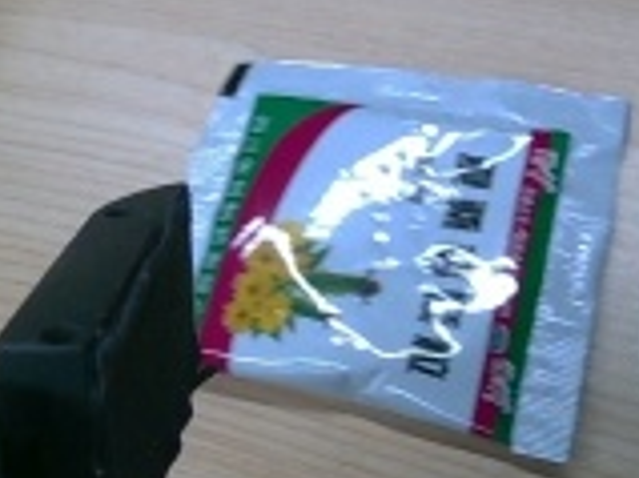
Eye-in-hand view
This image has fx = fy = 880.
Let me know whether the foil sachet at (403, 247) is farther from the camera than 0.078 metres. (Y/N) Y
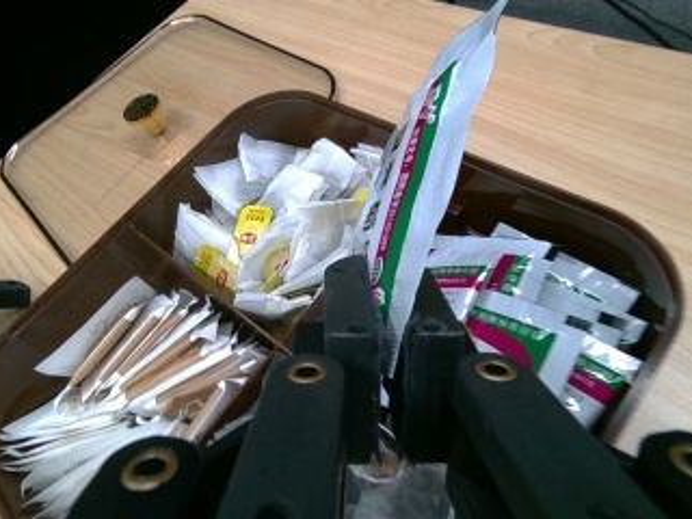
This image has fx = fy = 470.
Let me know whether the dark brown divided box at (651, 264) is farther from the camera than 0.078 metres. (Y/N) Y
